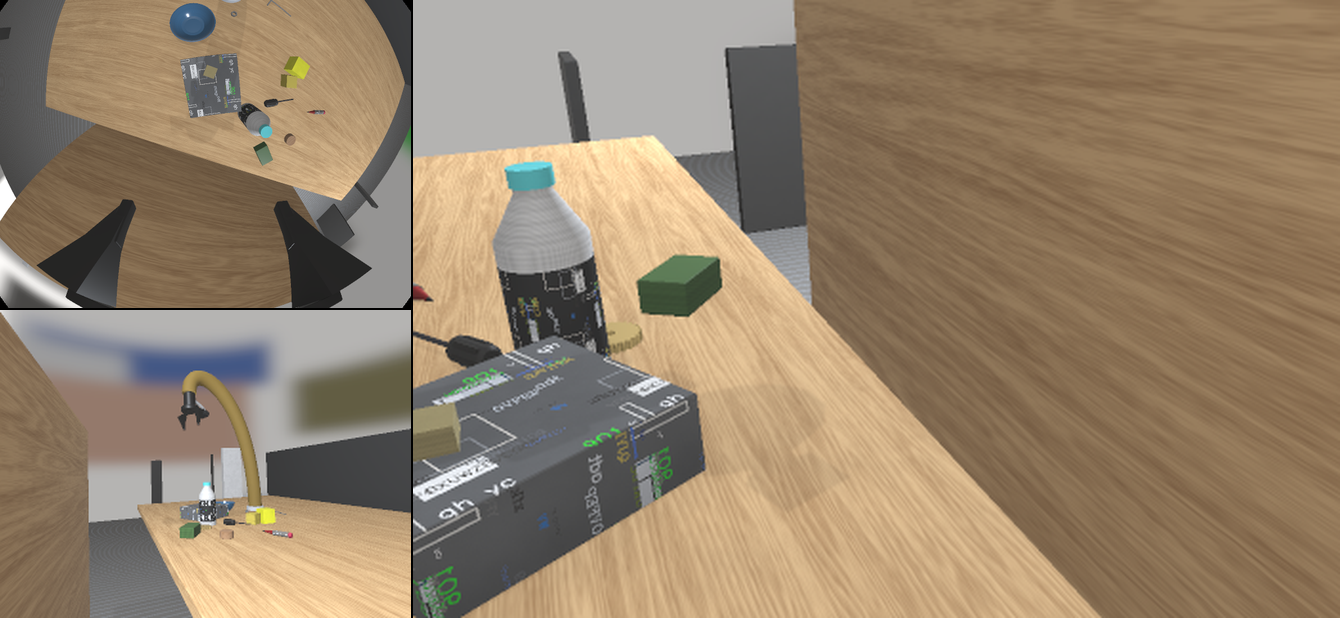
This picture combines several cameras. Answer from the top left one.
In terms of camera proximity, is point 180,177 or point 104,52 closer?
point 104,52

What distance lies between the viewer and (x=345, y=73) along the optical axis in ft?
1.258

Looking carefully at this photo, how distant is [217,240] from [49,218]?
2.347ft

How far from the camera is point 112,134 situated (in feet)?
3.084

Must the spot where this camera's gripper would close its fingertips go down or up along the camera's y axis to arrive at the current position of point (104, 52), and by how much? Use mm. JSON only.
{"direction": "up", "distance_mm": 353}

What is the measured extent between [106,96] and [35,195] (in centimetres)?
54.1

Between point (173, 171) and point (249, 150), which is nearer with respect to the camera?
point (249, 150)

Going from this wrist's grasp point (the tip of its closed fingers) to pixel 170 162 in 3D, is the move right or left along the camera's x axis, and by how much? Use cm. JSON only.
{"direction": "left", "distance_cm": 22.2}

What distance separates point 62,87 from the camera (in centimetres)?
37.0

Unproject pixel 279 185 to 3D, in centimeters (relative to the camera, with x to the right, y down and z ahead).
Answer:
(67.3, 28.8, 128.3)

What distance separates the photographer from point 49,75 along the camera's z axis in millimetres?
330

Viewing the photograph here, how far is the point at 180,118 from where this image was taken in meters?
0.478

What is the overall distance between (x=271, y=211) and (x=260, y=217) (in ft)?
0.464

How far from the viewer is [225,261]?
53.3 centimetres

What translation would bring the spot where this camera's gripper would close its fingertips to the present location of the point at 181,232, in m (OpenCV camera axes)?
(-0.098, 0.294, 0.493)

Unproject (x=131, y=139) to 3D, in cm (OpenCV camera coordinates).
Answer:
(-51.5, -10.0, 99.4)

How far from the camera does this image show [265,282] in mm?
478

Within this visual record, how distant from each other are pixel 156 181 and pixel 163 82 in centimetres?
52.5

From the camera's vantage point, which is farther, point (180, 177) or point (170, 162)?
point (170, 162)

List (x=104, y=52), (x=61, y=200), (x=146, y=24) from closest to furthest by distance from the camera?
(x=146, y=24), (x=104, y=52), (x=61, y=200)

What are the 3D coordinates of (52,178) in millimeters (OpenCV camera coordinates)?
(-709, 112, 469)

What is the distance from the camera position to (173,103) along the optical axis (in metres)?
0.451

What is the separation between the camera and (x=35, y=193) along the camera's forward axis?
359 millimetres

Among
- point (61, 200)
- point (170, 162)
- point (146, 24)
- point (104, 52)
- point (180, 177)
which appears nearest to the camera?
point (146, 24)

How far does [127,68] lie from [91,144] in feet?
2.099

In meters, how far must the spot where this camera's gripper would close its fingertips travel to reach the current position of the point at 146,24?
0.494

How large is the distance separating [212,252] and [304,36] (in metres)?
0.875
